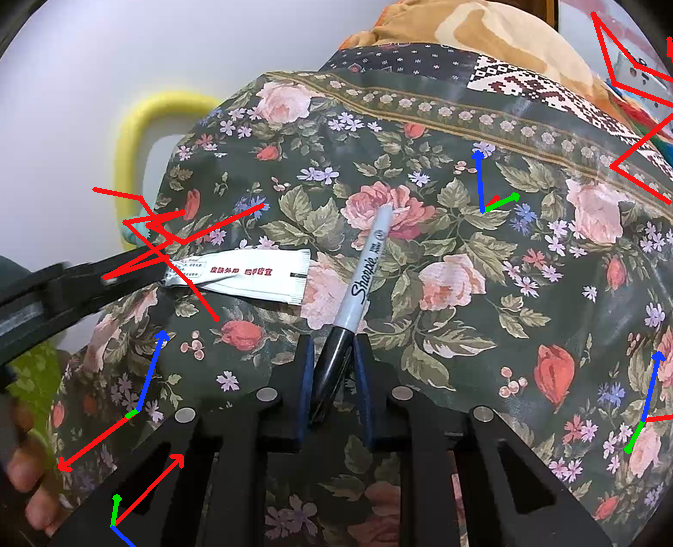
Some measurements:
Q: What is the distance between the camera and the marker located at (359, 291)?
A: 5.1 inches.
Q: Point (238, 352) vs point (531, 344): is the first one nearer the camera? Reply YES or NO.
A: NO.
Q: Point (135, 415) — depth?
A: 4.0 inches.
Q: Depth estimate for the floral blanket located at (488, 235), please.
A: 5.1 inches.
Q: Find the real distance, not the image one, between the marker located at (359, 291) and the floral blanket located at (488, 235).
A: 3.1 inches.
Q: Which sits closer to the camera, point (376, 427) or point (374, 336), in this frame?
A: Point (376, 427).
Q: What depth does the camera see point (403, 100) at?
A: 7.7 inches.
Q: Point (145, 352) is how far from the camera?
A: 4.6 inches.
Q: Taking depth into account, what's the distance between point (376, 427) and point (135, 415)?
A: 5.4 inches.
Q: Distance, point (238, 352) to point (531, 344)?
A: 5.5 inches.
